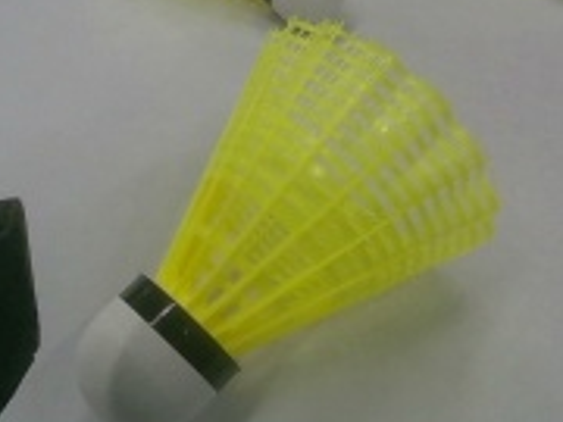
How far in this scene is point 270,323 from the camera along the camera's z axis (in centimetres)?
12.8

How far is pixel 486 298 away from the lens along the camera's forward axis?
164 millimetres

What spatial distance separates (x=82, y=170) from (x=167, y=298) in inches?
3.03

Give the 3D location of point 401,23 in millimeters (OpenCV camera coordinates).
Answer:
(44, -69, 246)

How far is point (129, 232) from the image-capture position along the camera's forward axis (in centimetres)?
17.1

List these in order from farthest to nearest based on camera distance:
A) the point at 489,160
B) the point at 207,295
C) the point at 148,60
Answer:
the point at 148,60, the point at 489,160, the point at 207,295

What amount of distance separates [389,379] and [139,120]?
0.105 meters

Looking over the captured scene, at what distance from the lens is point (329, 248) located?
127 mm

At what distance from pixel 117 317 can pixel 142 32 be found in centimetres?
13.8

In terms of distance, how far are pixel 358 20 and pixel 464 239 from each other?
0.427 feet

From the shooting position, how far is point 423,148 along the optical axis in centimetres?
12.7

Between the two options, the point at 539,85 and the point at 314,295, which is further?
the point at 539,85

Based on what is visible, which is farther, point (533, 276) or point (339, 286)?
point (533, 276)

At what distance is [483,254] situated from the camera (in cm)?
17.4

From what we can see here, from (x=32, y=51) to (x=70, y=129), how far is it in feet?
0.141

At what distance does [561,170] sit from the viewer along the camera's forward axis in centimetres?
19.7

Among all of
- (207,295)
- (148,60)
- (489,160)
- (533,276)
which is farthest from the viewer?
(148,60)

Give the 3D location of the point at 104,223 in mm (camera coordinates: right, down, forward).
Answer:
(-45, 3, 173)

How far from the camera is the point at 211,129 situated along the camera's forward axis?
0.200 metres

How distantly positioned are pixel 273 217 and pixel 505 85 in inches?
5.18

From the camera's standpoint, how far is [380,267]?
0.433 ft

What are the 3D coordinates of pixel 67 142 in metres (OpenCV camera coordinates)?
(-0.061, -0.020, 0.192)

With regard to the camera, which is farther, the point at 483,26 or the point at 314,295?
the point at 483,26
